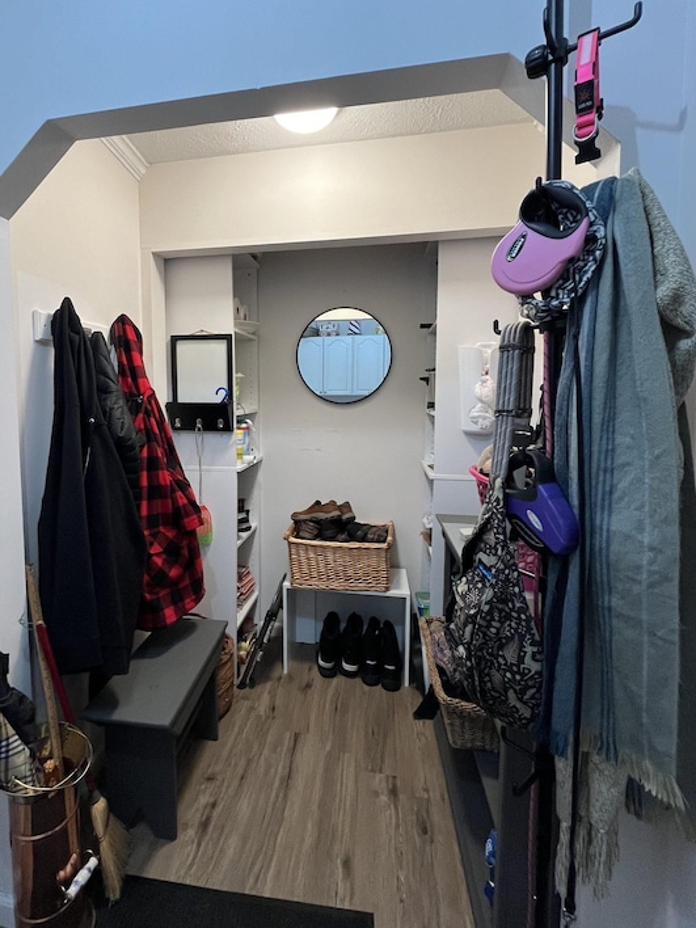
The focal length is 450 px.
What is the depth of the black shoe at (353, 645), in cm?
234.8
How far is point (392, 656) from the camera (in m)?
2.262
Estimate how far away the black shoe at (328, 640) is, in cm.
237.9
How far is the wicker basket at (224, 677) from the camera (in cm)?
202.5
